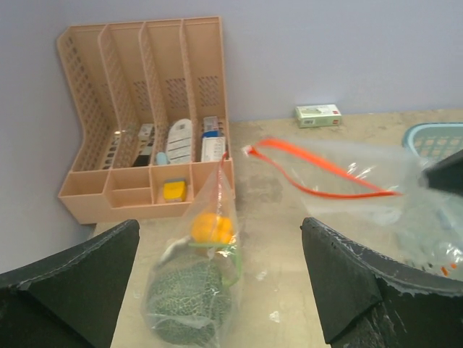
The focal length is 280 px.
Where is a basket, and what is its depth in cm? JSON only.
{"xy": [135, 74], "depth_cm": 68.1}
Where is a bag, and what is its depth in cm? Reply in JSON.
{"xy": [193, 286], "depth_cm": 35.2}
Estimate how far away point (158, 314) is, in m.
0.336
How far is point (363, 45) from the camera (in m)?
0.672
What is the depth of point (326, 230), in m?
0.120
